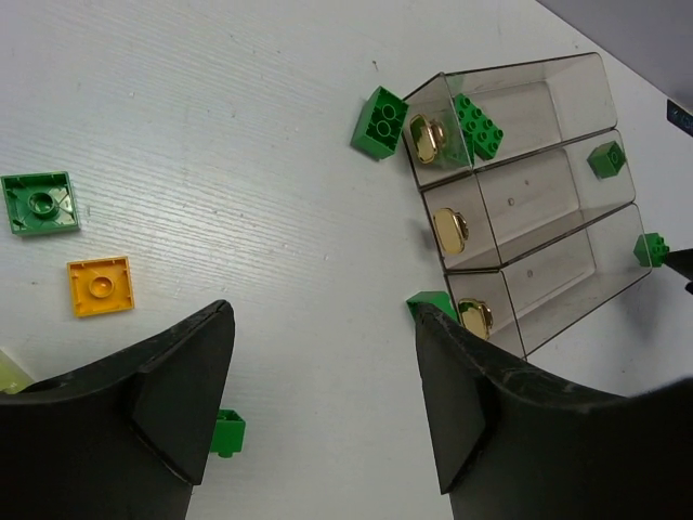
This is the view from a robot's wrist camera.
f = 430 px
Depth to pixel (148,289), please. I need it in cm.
27.8 centimetres
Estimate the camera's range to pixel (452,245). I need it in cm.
35.3 centimetres
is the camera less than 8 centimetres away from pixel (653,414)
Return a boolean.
True
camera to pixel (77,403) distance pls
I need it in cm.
6.2 centimetres
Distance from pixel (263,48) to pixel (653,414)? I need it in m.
0.349 metres
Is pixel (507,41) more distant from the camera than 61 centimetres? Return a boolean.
False
